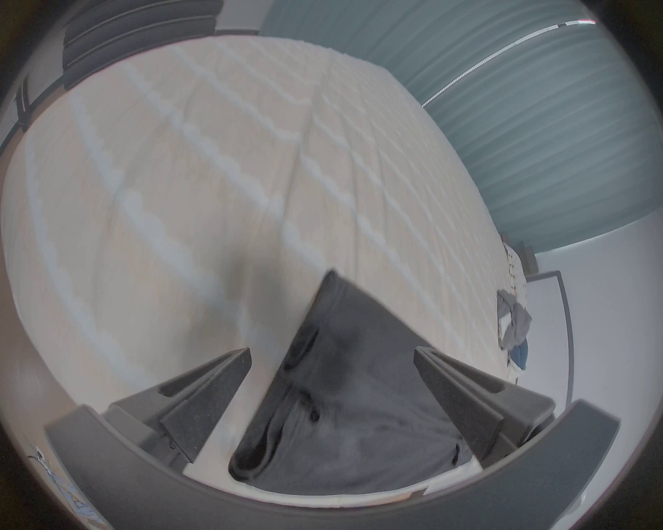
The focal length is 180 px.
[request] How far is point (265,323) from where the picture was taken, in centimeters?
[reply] Estimated at 11.8 centimeters.
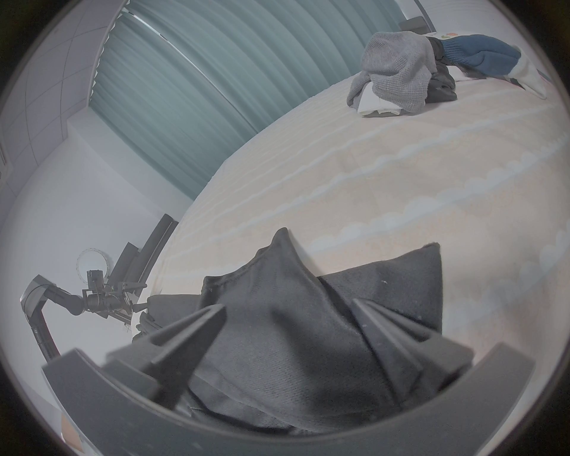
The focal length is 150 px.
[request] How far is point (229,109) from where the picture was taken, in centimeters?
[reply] Estimated at 118.5 centimeters.
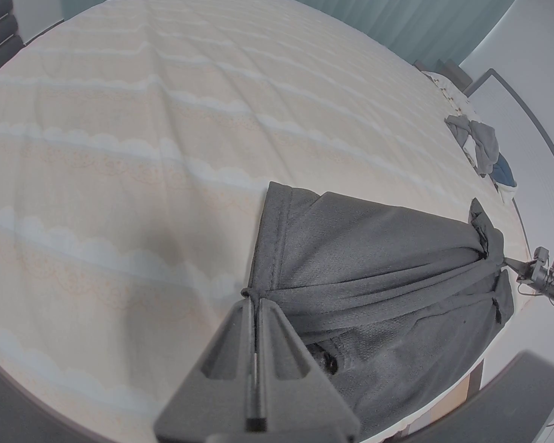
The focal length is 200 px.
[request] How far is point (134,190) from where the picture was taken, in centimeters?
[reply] Estimated at 10.6 centimeters.
